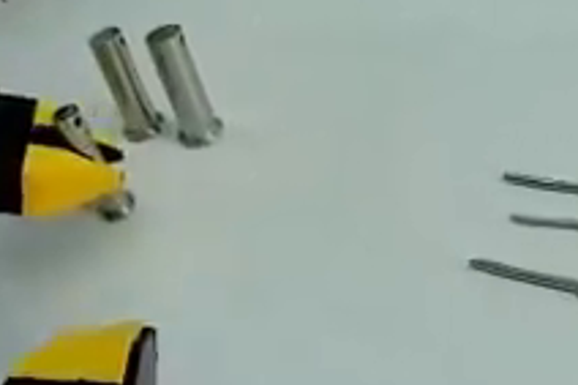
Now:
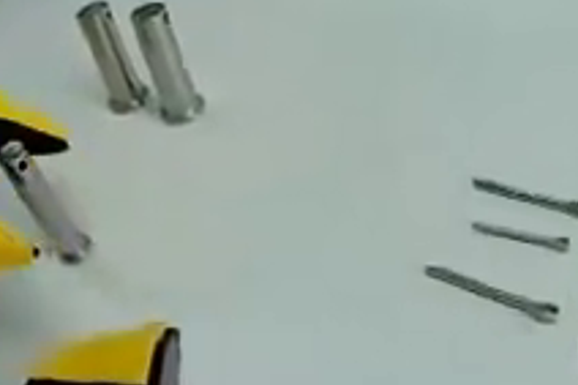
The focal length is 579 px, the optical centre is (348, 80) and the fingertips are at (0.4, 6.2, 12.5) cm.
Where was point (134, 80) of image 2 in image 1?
[149, 107]
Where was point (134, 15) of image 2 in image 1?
[149, 38]
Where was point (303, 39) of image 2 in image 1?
[317, 57]
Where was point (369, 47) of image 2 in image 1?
[383, 60]
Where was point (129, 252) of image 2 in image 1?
[155, 269]
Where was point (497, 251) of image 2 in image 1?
[538, 239]
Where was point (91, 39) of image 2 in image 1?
[105, 67]
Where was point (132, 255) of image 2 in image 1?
[158, 272]
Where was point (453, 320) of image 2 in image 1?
[495, 311]
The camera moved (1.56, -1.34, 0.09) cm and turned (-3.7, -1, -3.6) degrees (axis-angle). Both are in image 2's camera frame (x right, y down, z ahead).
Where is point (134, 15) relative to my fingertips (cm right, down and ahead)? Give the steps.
Match in image 1: (149, 38)
Lens distortion: too large to triangulate
Depth ≈ 27.8 cm
Right of the camera ≈ -10.8 cm
Down from the camera ≈ -3.3 cm
Offset = (right, down, depth) − fingertips = (-10.8, -3.3, 27.8) − (0.4, 6.2, 12.5) = (-11.2, -9.5, 15.3) cm
If I closed now, would that point be between the fingertips? no
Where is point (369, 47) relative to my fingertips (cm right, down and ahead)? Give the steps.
Match in image 1: (383, 60)
Lens distortion: small
Corrected for the turn = (383, 60) rotated by (3.7, 1, 3.6) degrees = (396, 25)
Shift in x = 396 − 369 = 27 px
Pixels from centre = 396 − 348 = 48 px
Depth = (focal length × move right − pixels from centre × move ahead) ÷ shift = (579 × 1.56 − 48 × 0.09) ÷ 27 = (903.24 − 4.32) ÷ 27 = 898.92 ÷ 27 = 33.3 cm
Right of the camera = (x − centre x) × depth ÷ focal length = (369 − 348) × 33.3 ÷ 579 = 1.2 cm
Down from the camera = (y − centre y) × depth ÷ focal length = (47 − 80) × 33.3 ÷ 579 = -1.9 cm
Offset = (right, down, depth) − fingertips = (1.2, -1.9, 33.3) − (0.4, 6.2, 12.5) = (0.8, -8.1, 20.8) cm
If I closed now, would that point be between the fingertips? no
